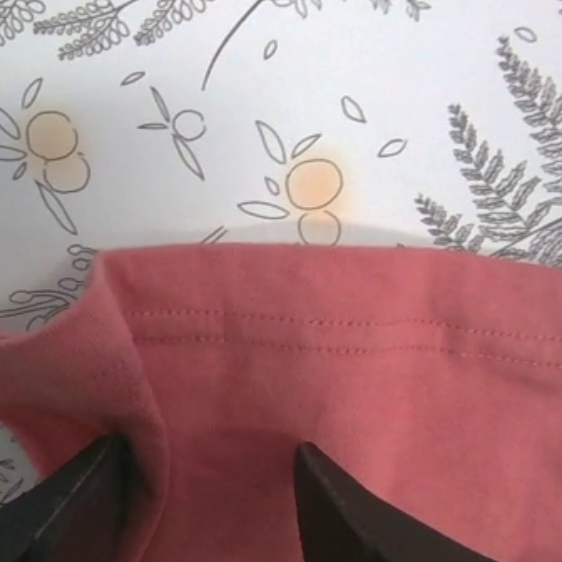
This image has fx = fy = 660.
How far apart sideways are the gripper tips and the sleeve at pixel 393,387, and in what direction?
4.4 cm to the right.

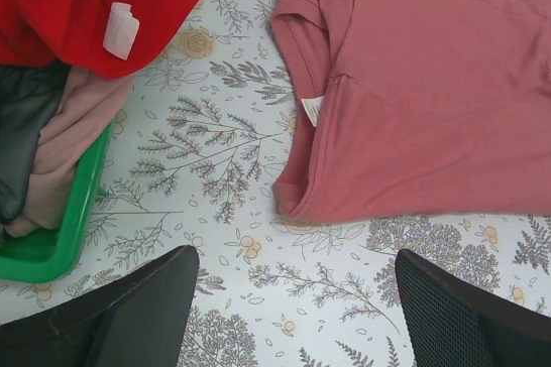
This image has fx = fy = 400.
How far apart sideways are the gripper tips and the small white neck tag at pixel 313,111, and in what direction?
1.4 cm to the right.

